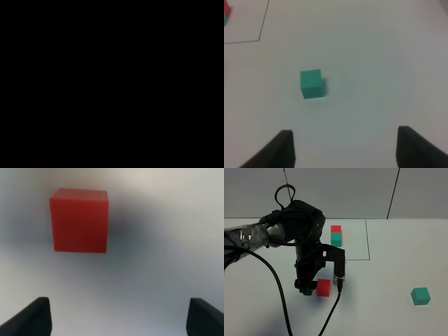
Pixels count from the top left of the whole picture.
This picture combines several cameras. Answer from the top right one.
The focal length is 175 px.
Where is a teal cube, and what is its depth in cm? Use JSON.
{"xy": [311, 83], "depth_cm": 31.9}
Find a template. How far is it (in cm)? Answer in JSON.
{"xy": [245, 26], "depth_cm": 47.3}
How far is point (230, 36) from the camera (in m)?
0.452
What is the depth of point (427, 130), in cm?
30.6
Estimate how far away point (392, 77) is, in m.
0.370
